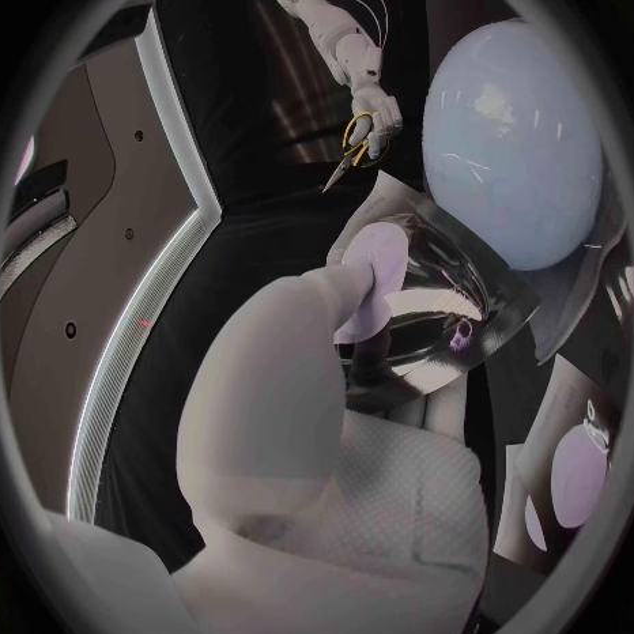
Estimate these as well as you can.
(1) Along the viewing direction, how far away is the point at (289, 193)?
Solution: about 1317 mm
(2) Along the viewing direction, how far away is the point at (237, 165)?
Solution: about 1227 mm
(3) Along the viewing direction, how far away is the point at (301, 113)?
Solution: about 897 mm
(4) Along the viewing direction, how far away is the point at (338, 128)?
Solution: about 916 mm
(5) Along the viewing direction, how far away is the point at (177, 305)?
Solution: about 1108 mm
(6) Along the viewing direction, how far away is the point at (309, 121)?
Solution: about 926 mm
